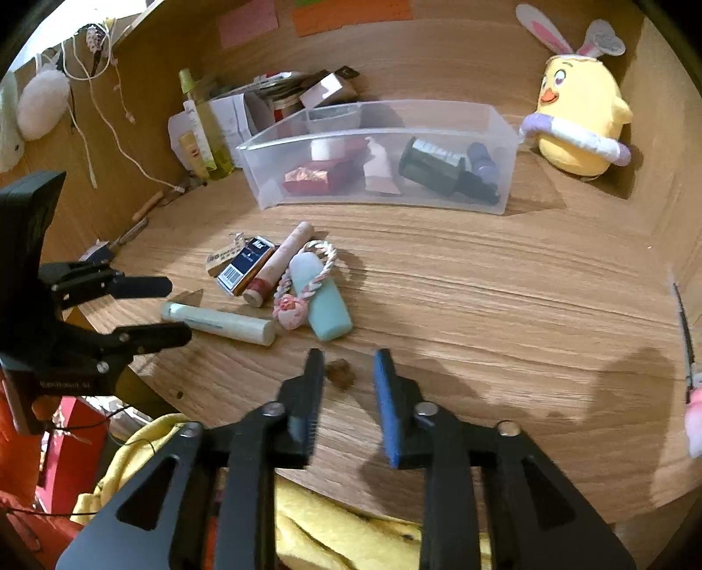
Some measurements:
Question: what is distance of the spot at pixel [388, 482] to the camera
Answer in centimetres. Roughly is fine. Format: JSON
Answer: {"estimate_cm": 10}

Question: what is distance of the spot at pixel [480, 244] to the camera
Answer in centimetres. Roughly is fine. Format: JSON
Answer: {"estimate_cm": 19}

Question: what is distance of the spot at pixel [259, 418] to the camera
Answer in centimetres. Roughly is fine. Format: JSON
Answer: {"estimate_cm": 7}

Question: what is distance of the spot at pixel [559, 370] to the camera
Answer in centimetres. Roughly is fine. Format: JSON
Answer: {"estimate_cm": 11}

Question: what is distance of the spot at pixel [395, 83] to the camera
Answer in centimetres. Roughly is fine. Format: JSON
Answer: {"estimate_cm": 35}

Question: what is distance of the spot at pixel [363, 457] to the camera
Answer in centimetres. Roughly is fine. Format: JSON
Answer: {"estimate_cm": 11}

